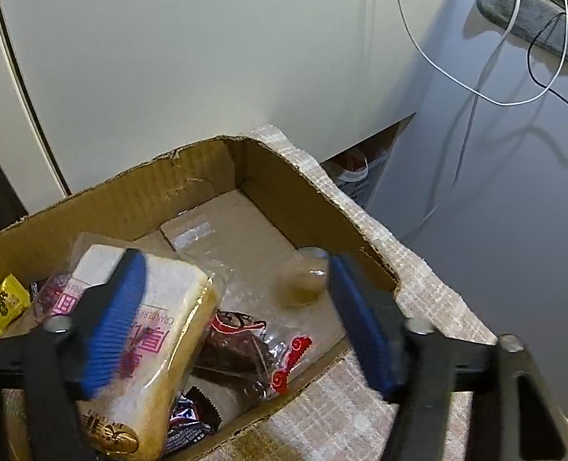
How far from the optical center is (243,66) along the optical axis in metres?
0.289

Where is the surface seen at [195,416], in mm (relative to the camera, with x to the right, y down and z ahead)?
(-43, 104, 163)

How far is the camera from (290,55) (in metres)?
0.316

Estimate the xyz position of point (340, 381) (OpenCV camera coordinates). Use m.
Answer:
(0.041, 0.104, 0.216)

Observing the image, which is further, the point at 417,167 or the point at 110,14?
the point at 417,167

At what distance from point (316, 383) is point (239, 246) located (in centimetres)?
11.7

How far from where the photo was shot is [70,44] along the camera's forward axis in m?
0.170

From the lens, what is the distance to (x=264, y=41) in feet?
0.929

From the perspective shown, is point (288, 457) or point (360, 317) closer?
point (360, 317)

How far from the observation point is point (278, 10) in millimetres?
264

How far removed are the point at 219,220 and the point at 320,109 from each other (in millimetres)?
231

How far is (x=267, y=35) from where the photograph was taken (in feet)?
0.913

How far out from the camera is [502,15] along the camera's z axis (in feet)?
1.259

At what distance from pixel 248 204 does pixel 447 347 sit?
0.228 meters

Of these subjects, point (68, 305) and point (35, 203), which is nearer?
point (68, 305)

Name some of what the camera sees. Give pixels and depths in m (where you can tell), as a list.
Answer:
- small clear jelly cup (305,277)
- checked cloth (342,422): 0.199 m

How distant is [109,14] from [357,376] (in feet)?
0.984

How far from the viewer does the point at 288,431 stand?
0.193 meters
